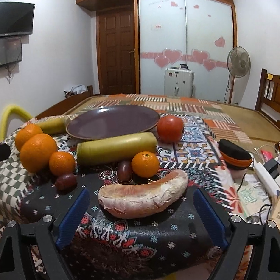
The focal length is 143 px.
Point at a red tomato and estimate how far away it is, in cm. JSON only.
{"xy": [169, 128], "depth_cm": 22.0}
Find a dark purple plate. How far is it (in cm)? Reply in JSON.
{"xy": [113, 121], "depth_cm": 30.3}
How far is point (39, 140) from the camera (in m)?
0.157
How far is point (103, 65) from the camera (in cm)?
239.2
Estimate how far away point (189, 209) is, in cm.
13.3
